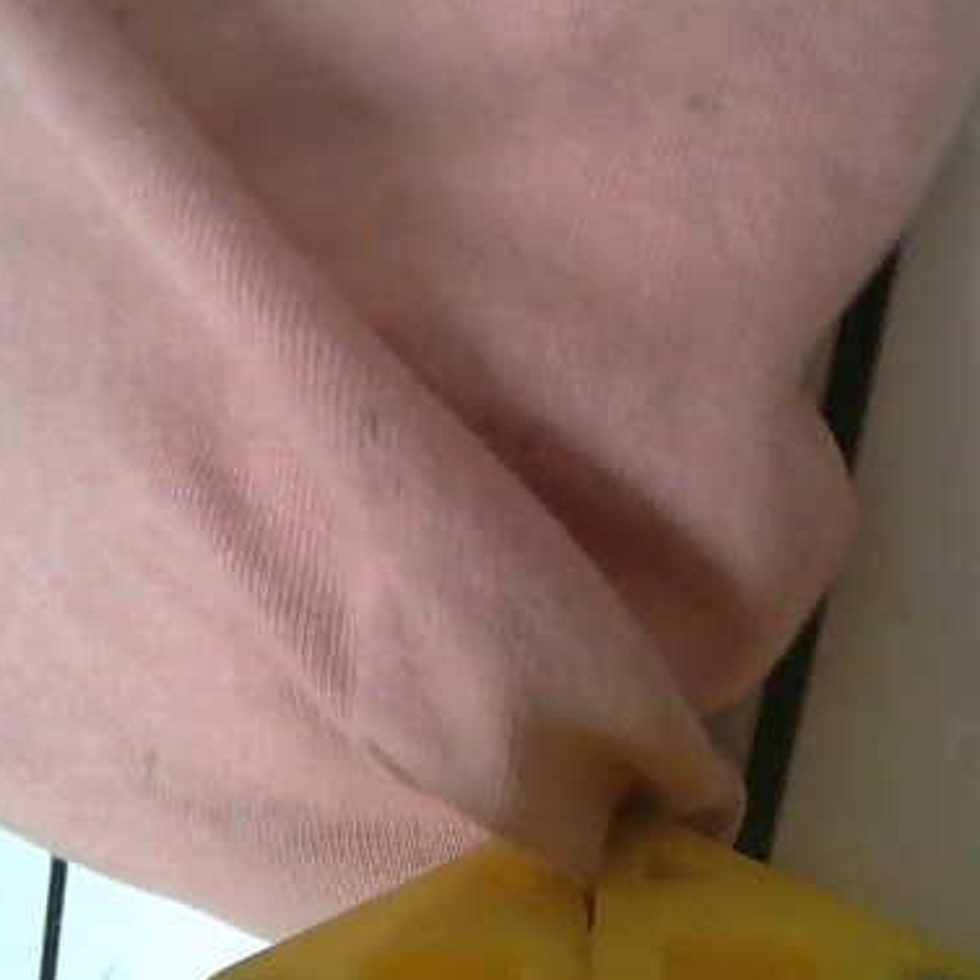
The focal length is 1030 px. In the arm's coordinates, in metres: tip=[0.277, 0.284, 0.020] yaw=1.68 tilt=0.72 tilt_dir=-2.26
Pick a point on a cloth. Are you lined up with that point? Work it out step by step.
Cloth: at (386, 256)
Spot straight below the gripper: (624, 858)
Gap right in the image ≈ -0.025 m
Gap up in the image ≈ 0.061 m
Image right, in the arm's axes = (cos(yaw), sin(yaw)) = (cos(1.68), sin(1.68)) = (-0.109, 0.994)
Image up, in the arm's axes = (-sin(yaw), cos(yaw)) = (-0.994, -0.109)
Move = gap right * image right + gap up * image up = -0.025 * (-0.109, 0.994) + 0.061 * (-0.994, -0.109) = (-0.058, -0.031) m
Goal = tip + move = (0.277, 0.284) + (-0.058, -0.031) = (0.219, 0.253) m
Distance to move = sqrt((-0.058)^2 + (-0.031)^2) = 0.066 m
Lined up (within 0.02 m)? 0.066 >= 0.02, so no
